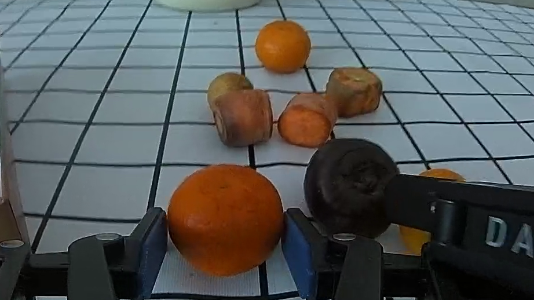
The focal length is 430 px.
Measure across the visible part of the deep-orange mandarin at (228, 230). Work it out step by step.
Physical span ≈ 3.7 cm
Edge pixels: (208, 167), (243, 273)
Span in pixels = √((243 - 208)² + (273 - 167)²) = 112 px
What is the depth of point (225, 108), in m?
0.22
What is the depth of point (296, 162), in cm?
21.5
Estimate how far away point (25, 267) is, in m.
0.08
